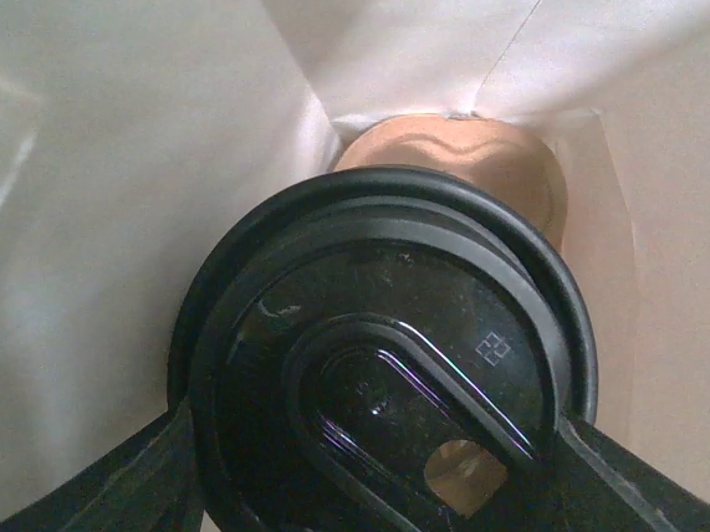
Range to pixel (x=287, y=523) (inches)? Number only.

3.6

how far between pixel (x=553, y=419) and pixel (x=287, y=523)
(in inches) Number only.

2.1

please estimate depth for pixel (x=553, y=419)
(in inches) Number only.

3.3

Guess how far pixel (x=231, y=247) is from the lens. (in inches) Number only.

3.9

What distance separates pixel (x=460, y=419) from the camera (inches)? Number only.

3.5

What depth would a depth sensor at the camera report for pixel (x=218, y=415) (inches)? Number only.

3.6

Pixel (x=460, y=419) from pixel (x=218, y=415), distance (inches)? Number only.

1.8

